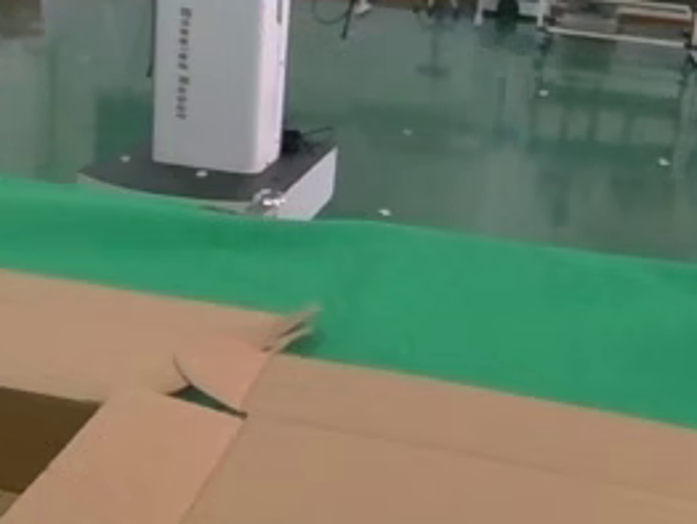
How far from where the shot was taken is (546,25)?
609.5 cm

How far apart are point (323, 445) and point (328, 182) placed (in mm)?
2499

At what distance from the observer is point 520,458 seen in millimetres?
489

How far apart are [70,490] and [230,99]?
225.5 cm

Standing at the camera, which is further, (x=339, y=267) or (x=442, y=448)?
(x=339, y=267)

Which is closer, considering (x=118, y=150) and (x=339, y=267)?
(x=339, y=267)

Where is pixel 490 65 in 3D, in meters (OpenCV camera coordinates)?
(0.754, -1.041, 5.431)

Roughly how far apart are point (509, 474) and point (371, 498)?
6.9cm

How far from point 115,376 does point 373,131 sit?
372.0cm

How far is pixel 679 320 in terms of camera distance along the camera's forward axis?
70.3 cm

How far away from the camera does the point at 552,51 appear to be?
5772 millimetres

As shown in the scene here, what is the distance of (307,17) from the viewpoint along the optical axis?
607.1 cm

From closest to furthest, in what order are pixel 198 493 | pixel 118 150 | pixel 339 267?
pixel 198 493 → pixel 339 267 → pixel 118 150

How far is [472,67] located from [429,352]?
4852mm

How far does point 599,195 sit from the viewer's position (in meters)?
3.641

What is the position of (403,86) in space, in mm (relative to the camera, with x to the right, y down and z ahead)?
(261, -832, 4888)

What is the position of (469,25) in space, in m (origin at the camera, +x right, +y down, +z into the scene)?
(0.745, -1.453, 6.294)

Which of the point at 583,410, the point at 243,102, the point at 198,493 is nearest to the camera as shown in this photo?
the point at 198,493

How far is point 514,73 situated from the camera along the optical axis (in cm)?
527.3

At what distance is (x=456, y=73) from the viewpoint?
5.179m

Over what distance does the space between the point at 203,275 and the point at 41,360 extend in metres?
0.224

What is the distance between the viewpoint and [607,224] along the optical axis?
3347mm

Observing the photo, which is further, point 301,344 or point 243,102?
point 243,102
